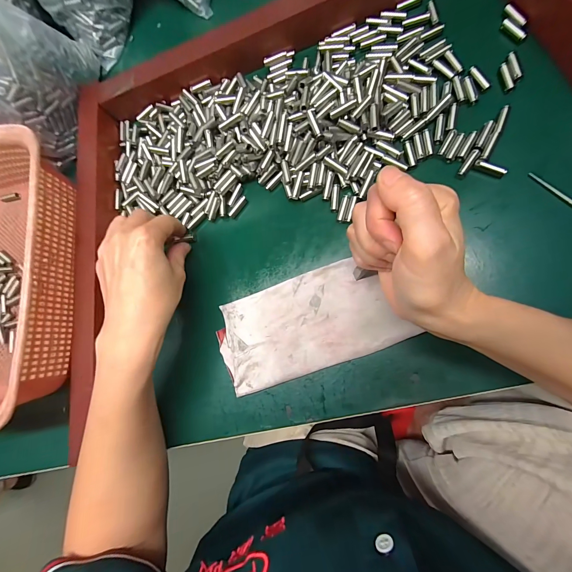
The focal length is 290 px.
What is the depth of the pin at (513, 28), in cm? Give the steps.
Edges: (502, 21), (524, 39)
Physical size: about 2.5 cm
Size in the image = sqrt((524 - 502)^2 + (39 - 21)^2) = 28 px
Distance = focal length * physical size / size in the image = 290 * 2.5 / 28 = 25.9 cm
